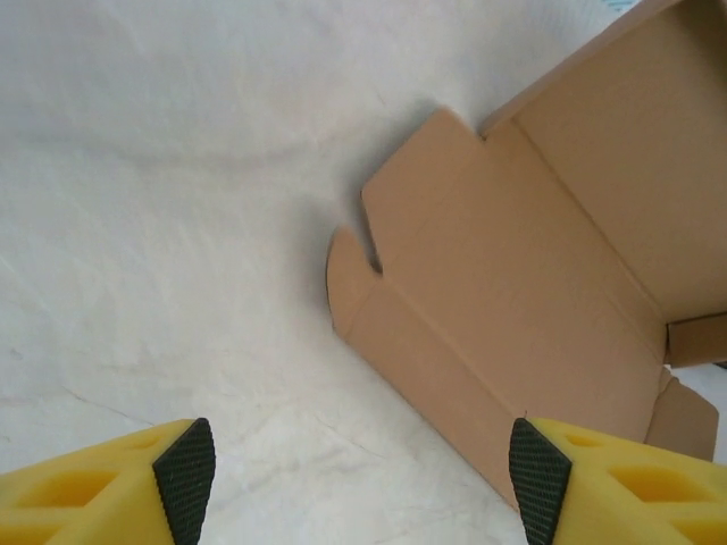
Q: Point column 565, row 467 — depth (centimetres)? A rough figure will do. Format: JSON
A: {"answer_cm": 7}
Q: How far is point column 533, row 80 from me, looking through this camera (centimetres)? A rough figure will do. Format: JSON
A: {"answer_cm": 42}
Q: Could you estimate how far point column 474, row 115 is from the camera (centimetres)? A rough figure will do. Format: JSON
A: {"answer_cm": 37}
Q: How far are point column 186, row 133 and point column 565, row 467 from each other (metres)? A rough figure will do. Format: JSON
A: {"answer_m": 0.24}
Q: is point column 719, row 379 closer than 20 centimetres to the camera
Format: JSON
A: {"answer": false}
